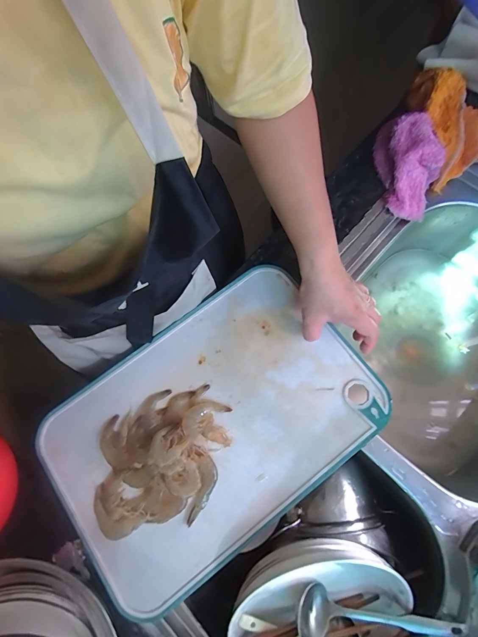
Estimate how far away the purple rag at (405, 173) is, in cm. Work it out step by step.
Opposite edges: (409, 112), (409, 221)
Real size ~ 16.4 cm
Size in pixels = 221 - 112 = 109 px
Focal length ~ 330 px
Depth = focal length * real size / size in pixels = 330 * 16.4 / 109 = 49.7 cm
